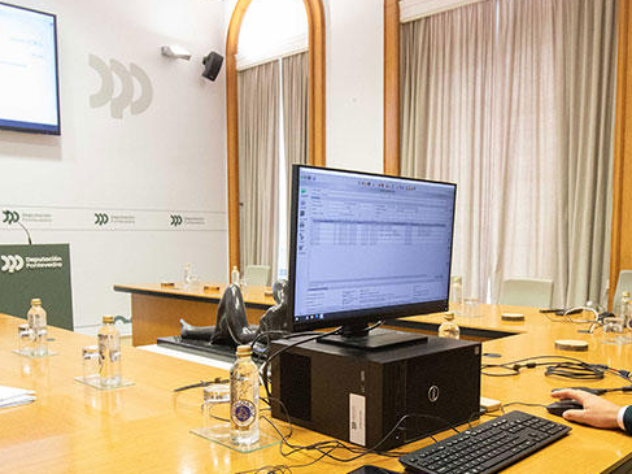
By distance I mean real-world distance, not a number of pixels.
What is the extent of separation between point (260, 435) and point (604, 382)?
38.9 inches

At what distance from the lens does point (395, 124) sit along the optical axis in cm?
572

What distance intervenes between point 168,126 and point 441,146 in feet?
10.5

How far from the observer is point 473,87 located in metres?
5.21

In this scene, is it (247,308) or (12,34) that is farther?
(12,34)

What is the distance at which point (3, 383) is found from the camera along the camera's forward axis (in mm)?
1896

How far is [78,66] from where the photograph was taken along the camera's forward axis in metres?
6.58

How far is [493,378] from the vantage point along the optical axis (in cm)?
176

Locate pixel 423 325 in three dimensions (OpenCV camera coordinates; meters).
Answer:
(0.55, 0.45, 3.12)

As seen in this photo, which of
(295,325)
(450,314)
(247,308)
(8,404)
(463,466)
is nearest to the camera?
(463,466)

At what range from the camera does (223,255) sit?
765 centimetres

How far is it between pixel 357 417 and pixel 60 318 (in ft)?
13.9

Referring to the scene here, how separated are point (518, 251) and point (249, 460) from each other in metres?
4.19

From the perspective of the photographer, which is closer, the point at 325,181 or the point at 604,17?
the point at 325,181

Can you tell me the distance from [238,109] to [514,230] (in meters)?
3.78

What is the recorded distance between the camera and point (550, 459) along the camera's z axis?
1.12 m

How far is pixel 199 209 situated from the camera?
24.3 feet

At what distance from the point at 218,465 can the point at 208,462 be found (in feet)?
0.08

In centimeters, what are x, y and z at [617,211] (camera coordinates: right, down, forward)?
(207, -17, 421)

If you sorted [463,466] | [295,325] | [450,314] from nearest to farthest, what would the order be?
1. [463,466]
2. [295,325]
3. [450,314]

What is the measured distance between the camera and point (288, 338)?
4.78 ft

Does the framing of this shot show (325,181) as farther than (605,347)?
No

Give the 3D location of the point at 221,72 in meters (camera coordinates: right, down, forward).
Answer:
(-1.05, -1.86, 7.63)
